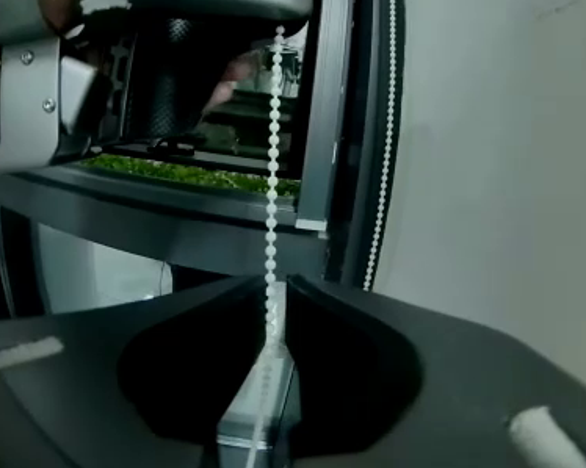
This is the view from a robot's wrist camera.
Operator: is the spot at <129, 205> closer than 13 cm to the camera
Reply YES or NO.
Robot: NO
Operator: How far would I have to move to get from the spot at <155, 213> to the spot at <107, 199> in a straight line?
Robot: 7.1 cm
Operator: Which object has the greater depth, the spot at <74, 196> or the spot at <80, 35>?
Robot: the spot at <74, 196>
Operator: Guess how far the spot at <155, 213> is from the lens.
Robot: 25.6 cm
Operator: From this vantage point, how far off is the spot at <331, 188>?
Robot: 24.1 cm
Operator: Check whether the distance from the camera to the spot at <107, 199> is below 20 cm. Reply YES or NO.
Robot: NO
